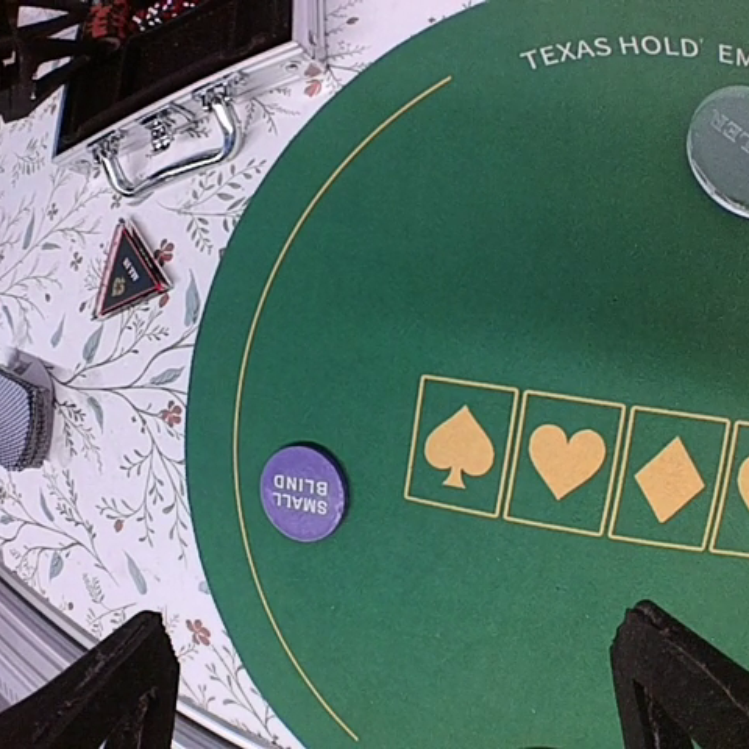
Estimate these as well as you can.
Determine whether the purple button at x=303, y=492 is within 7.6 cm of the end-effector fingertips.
No.
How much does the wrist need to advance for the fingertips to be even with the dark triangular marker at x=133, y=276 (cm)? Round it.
Around 23 cm.
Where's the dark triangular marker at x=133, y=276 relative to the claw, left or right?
Left.
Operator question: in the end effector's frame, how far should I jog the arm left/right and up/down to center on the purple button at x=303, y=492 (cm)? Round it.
4 cm left, then 7 cm down.
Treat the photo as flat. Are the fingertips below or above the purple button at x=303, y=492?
Below.
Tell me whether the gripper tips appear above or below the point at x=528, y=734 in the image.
Above.
